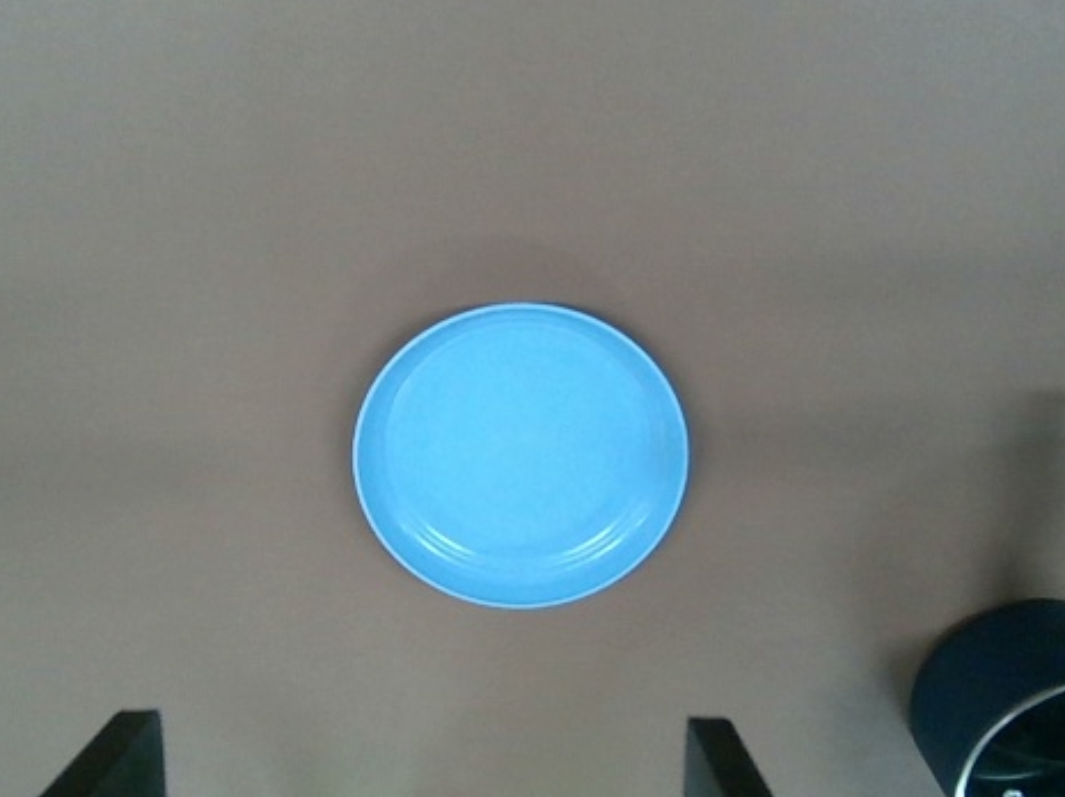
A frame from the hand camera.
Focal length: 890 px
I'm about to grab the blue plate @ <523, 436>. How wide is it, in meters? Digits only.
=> 0.197
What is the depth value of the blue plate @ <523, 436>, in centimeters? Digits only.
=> 53.6
